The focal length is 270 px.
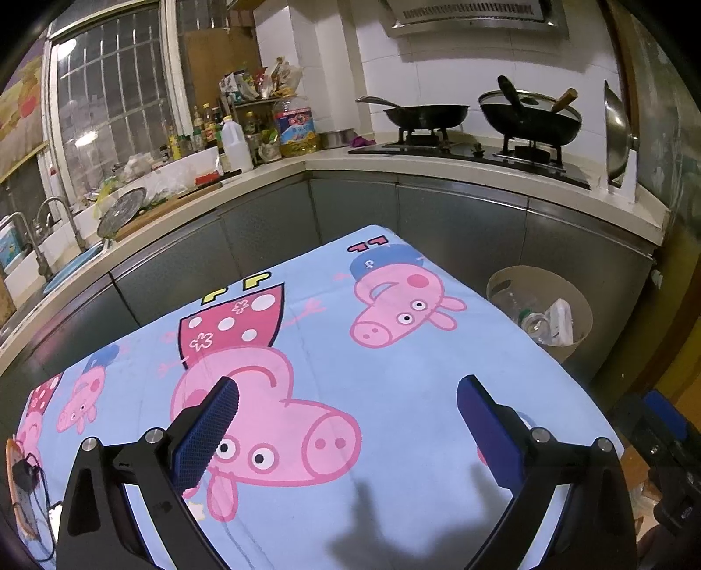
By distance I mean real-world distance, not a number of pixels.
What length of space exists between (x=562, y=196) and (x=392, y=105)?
533 mm

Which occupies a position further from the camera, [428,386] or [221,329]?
[221,329]

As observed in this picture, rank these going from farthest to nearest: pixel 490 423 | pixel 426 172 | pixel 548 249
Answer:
pixel 426 172, pixel 548 249, pixel 490 423

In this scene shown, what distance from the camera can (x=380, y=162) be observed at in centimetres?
70.6

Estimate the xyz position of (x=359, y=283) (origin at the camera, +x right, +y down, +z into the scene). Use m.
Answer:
(0.020, -0.027, 0.425)

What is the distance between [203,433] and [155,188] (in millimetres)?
1253

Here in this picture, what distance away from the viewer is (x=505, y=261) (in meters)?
0.611

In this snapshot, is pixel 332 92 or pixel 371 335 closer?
pixel 371 335

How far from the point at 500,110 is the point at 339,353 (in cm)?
70.5

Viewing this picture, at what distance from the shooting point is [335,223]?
3.245 feet

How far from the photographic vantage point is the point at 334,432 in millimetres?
250

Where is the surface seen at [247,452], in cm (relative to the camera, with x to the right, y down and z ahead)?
(-10.5, 16.0, 23.7)

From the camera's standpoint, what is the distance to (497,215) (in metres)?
0.566

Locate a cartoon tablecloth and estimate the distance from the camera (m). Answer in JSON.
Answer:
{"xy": [394, 373], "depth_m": 0.296}

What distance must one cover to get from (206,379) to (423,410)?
0.276 metres

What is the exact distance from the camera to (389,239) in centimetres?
50.9

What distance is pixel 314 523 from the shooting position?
0.179 meters

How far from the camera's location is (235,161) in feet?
2.950
